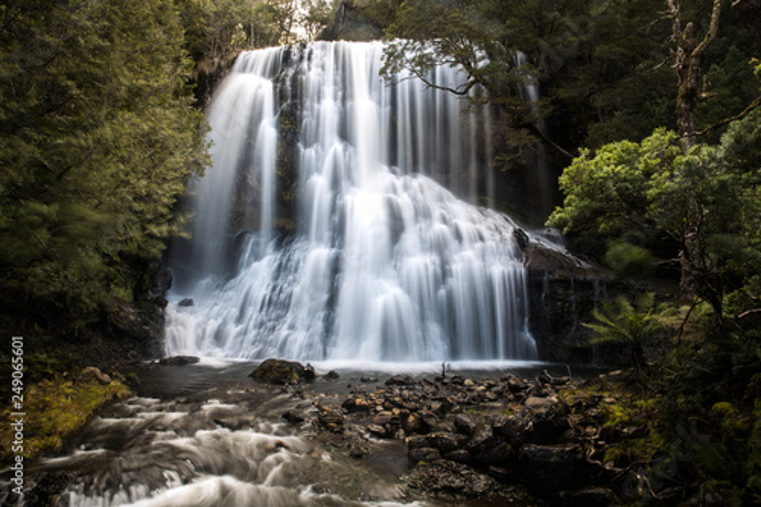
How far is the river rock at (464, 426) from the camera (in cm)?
553.5
